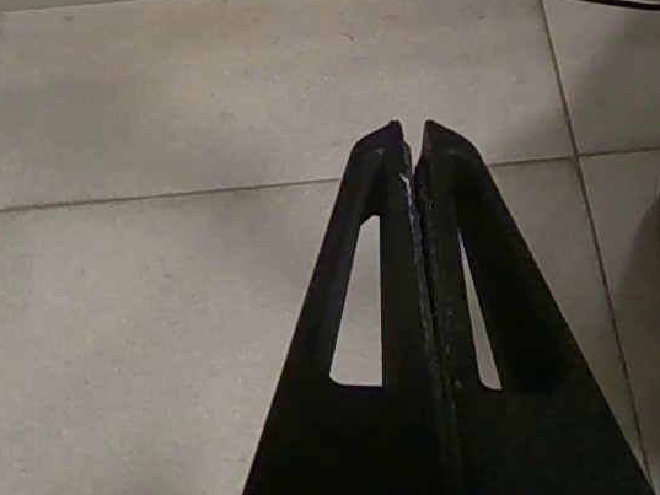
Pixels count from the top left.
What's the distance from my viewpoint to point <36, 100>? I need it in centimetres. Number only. 81.6
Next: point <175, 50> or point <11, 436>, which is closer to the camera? point <11, 436>
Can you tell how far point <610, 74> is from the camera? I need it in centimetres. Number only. 79.3
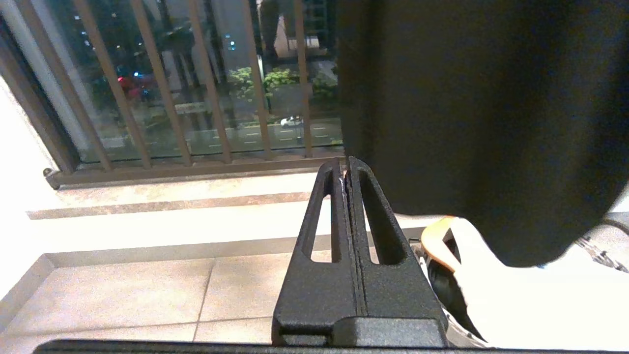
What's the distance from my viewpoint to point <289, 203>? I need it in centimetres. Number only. 99.5
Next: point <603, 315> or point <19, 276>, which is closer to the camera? point <603, 315>
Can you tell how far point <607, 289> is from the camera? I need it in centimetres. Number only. 55.3
